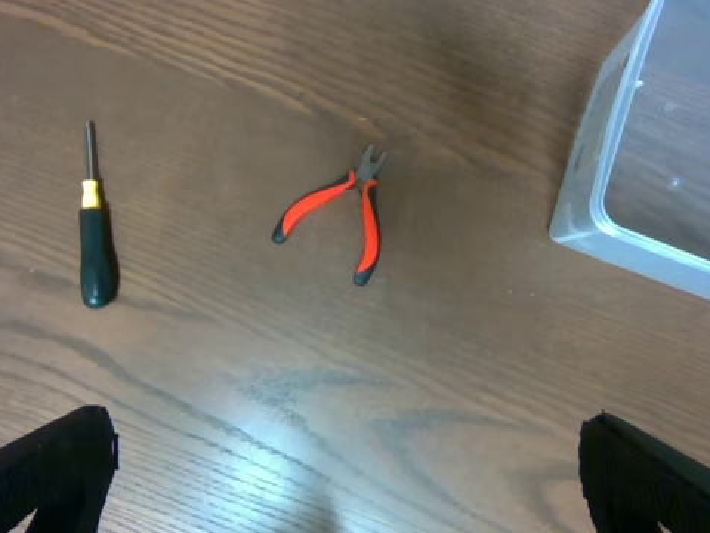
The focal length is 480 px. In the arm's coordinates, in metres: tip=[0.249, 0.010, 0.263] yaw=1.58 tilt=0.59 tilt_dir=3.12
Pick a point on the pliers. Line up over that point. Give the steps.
Pliers: pixel (361, 179)
Going straight down, the gripper lands at: (339, 359)
Offset right in the picture ~ 0.015 m
Offset up in the picture ~ 0.139 m
Picture right, in the arm's axes = (cos(yaw), sin(yaw)) = (cos(1.58), sin(1.58)) = (-0.009, 1.000)
Picture up, in the arm's axes = (-sin(yaw), cos(yaw)) = (-1.000, -0.009)
Move = offset right * picture right + offset up * picture up = 0.015 * (-0.009, 1.000) + 0.139 * (-1.000, -0.009) = (-0.139, 0.014) m
Target = tip + move = (0.249, 0.010) + (-0.139, 0.014) = (0.110, 0.024) m
Length of the move = sqrt((-0.139)**2 + 0.014**2) = 0.140 m
Lined up to begin with (within 0.02 m)? 0.140 >= 0.02, so no
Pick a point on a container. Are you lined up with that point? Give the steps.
Container: pixel (690, 200)
Going straight down, the gripper lands at: (339, 359)
Offset right in the picture ~ 0.279 m
Offset up in the picture ~ 0.126 m
Picture right, in the arm's axes = (cos(yaw), sin(yaw)) = (cos(1.58), sin(1.58)) = (-0.009, 1.000)
Picture up, in the arm's axes = (-sin(yaw), cos(yaw)) = (-1.000, -0.009)
Move = offset right * picture right + offset up * picture up = 0.279 * (-0.009, 1.000) + 0.126 * (-1.000, -0.009) = (-0.129, 0.278) m
Target = tip + move = (0.249, 0.010) + (-0.129, 0.278) = (0.120, 0.288) m
Length of the move = sqrt((-0.129)**2 + 0.278**2) = 0.306 m
Lined up (within 0.02 m)? 0.306 >= 0.02, so no
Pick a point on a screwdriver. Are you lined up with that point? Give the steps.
Screwdriver: pixel (98, 253)
Going straight down, the gripper lands at: (339, 359)
Offset right in the picture ~ -0.182 m
Offset up in the picture ~ 0.077 m
Picture right, in the arm's axes = (cos(yaw), sin(yaw)) = (cos(1.58), sin(1.58)) = (-0.009, 1.000)
Picture up, in the arm's axes = (-sin(yaw), cos(yaw)) = (-1.000, -0.009)
Move = offset right * picture right + offset up * picture up = -0.182 * (-0.009, 1.000) + 0.077 * (-1.000, -0.009) = (-0.075, -0.183) m
Target = tip + move = (0.249, 0.010) + (-0.075, -0.183) = (0.174, -0.173) m
Length of the move = sqrt((-0.075)**2 + (-0.183)**2) = 0.198 m
Lined up (within 0.02 m)? 0.198 >= 0.02, so no
